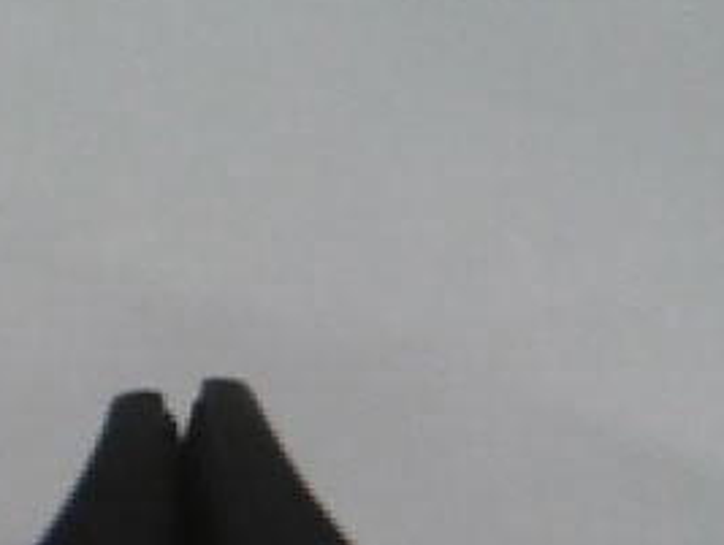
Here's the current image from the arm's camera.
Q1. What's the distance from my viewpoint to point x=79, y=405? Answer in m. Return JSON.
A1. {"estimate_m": 0.209}

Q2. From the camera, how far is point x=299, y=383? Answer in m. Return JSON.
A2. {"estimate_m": 0.207}

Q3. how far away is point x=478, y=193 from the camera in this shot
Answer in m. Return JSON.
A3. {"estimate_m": 0.202}

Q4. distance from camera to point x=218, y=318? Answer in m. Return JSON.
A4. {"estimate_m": 0.206}

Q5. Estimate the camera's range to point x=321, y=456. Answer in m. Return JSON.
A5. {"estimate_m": 0.208}

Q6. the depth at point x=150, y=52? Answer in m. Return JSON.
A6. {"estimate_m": 0.201}

